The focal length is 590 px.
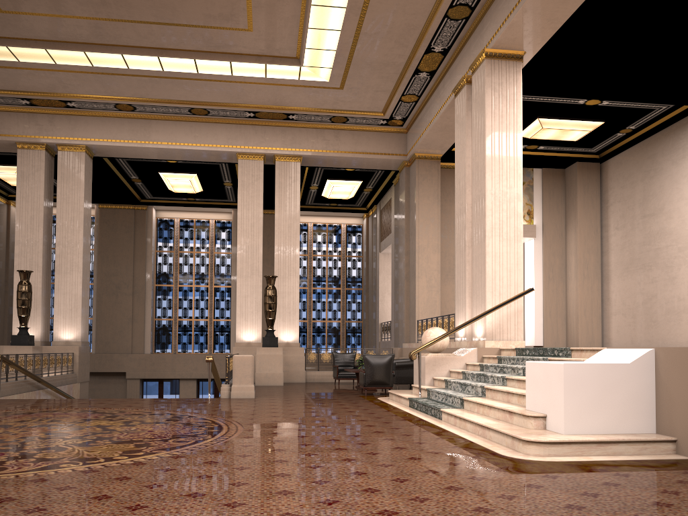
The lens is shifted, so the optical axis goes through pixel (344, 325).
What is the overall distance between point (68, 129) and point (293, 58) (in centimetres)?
674

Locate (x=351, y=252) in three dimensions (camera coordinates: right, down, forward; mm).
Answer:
(289, -2992, 24267)

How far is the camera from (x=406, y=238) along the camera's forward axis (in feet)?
55.8

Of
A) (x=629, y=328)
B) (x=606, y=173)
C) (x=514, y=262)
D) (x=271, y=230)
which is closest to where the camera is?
(x=514, y=262)

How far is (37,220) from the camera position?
15.7 metres

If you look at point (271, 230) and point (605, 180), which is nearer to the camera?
point (605, 180)

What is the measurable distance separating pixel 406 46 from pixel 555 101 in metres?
3.61

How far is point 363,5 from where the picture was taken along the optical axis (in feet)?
36.0

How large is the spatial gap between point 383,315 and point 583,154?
8529mm

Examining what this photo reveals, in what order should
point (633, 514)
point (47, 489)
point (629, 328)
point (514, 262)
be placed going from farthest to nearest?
point (629, 328)
point (514, 262)
point (47, 489)
point (633, 514)

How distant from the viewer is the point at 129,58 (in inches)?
514

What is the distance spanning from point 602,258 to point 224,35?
1177cm

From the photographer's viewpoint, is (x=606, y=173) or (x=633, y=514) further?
(x=606, y=173)

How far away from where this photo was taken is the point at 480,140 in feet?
35.8

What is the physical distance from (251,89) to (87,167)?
17.1ft

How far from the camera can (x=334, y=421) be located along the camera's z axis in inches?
299

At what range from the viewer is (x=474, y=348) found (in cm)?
1054

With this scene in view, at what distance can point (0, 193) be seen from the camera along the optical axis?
69.5 ft

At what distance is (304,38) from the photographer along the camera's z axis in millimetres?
12186

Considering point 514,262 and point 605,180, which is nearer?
point 514,262

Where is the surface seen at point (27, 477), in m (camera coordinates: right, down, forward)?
(-2.27, 1.09, 4.25)

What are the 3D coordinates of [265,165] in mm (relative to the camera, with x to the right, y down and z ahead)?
(-2322, -4757, 17563)

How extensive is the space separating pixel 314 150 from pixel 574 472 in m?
13.7
